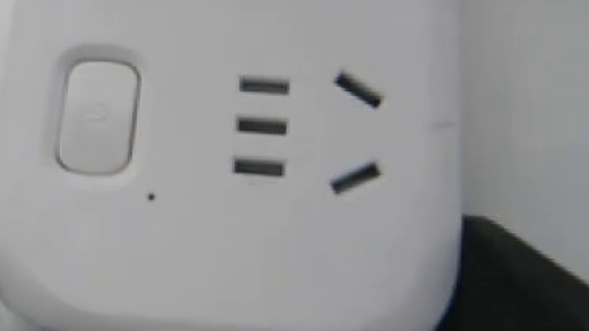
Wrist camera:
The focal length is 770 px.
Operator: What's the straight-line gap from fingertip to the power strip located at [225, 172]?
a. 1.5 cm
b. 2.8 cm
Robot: b.
